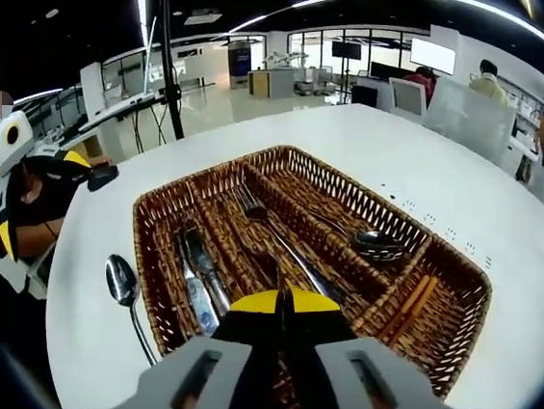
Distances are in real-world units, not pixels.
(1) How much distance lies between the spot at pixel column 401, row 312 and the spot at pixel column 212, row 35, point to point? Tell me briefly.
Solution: I get 6601 millimeters.
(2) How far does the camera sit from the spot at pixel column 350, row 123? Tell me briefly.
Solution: Depth: 563 millimeters.
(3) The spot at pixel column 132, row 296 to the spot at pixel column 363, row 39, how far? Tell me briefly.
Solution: Roughly 5807 millimeters in a straight line.
